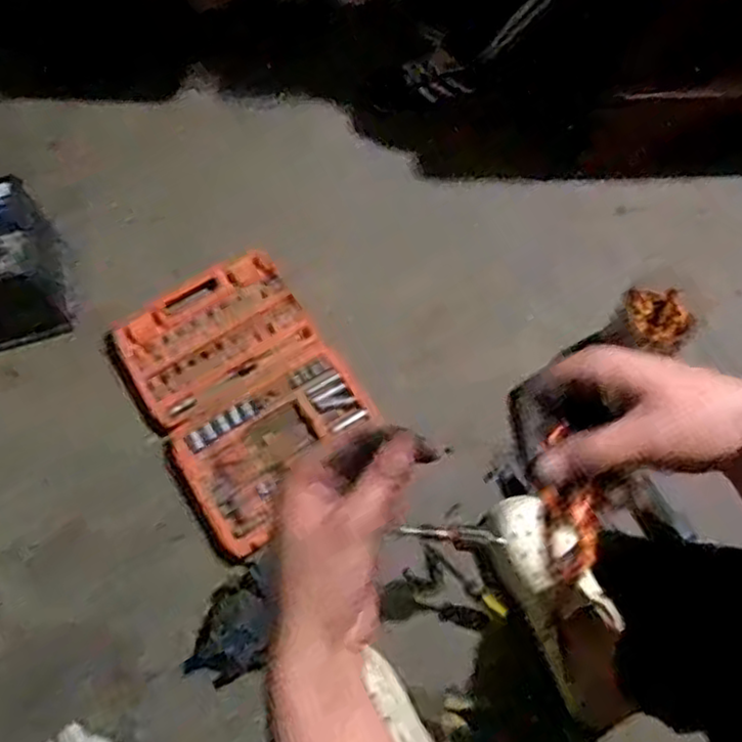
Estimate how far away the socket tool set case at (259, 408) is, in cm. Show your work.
Edge pixels: (130, 318), (269, 539)
True span ≈ 37.0 cm
Apparent span = √((269 - 130)² + (539 - 318)²) = 261 px
Focal length ≈ 700 px
Distance = focal length · true span / apparent span = 700 · 37.0 / 261 = 99.2 cm
